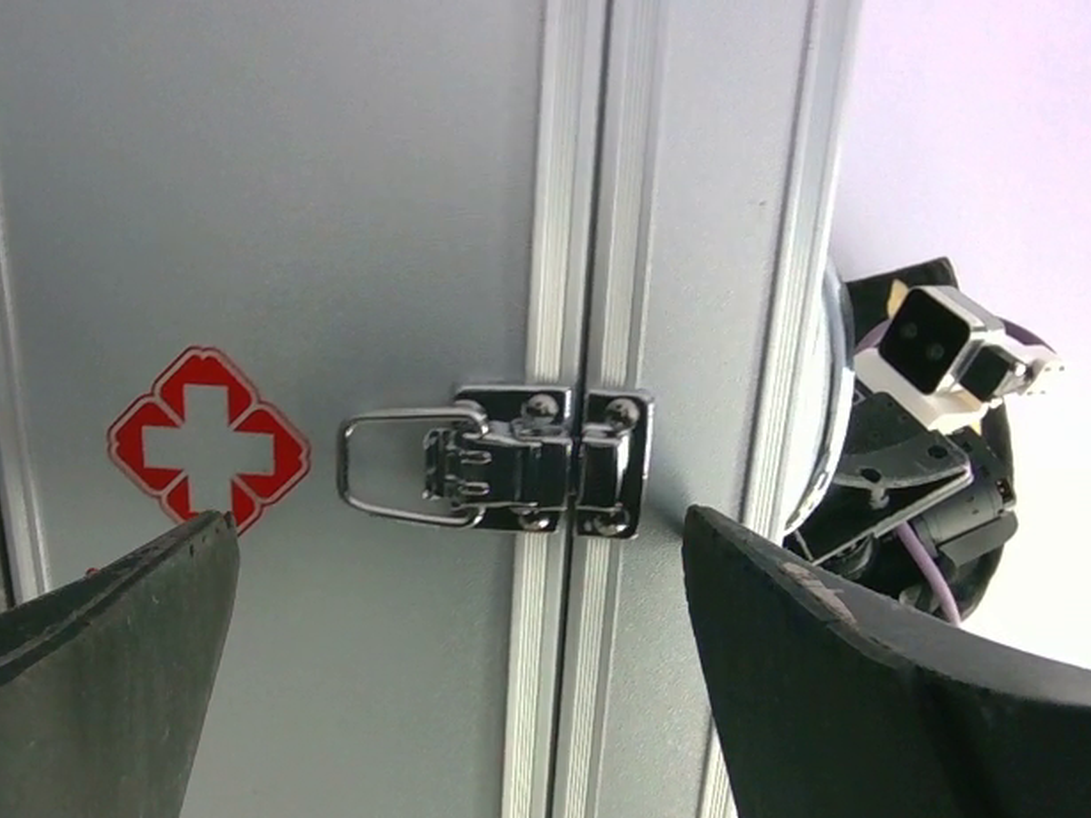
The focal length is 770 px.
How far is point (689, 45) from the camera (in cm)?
12.8
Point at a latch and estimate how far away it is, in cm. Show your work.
Position in the image: (518, 462)
Edges: (340, 446), (646, 466)
Span in the image = √((646 - 340)² + (466 - 446)²) = 307 px
Actual span ≈ 5.9 cm
Distance from the camera = focal length × actual span / span in the image = 770 × 5.9 / 307 = 14.8 cm
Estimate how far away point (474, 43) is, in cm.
12.6
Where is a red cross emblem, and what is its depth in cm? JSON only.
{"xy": [201, 368], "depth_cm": 14.7}
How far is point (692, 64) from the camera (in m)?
0.129
